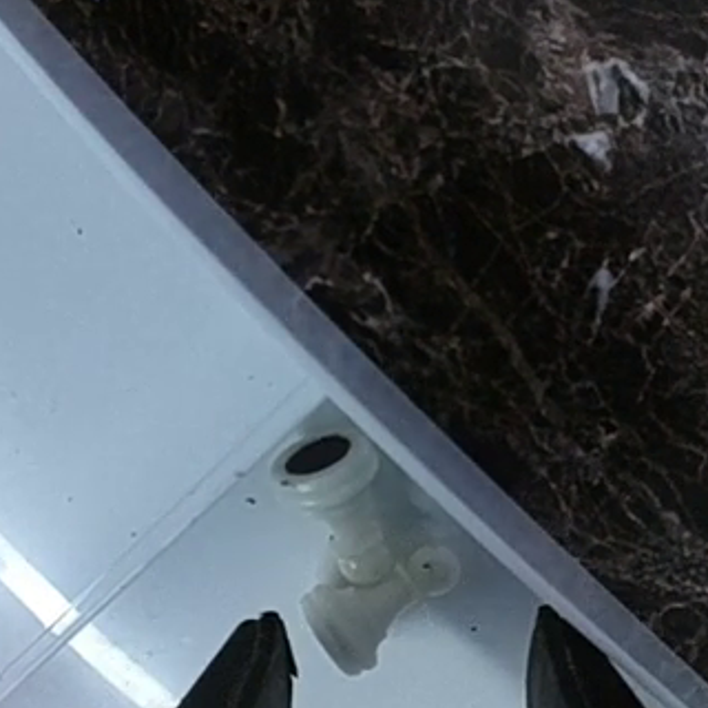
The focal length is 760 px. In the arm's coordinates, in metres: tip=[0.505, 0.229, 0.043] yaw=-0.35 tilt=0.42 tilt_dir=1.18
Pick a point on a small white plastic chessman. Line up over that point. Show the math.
Small white plastic chessman: pixel (386, 567)
Spot straight below the gripper: (408, 602)
Error right in the image ≈ -0.003 m
Error up in the image ≈ 0.006 m
Image right, in the arm's axes = (cos(yaw), sin(yaw)) = (cos(-0.35), sin(-0.35)) = (0.939, -0.343)
Image up, in the arm's axes = (-sin(yaw), cos(yaw)) = (0.343, 0.939)
Move = error right × image right + error up × image up = -0.003 × (0.939, -0.343) + 0.006 × (0.343, 0.939) = (-0.001, 0.007) m
New position = tip + move = (0.505, 0.229) + (-0.001, 0.007) = (0.504, 0.236) m
Length of the move = √((-0.001)² + 0.007²) = 0.007 m
Lined up to begin with (within 0.02 m)? 0.007 < 0.02, so yes
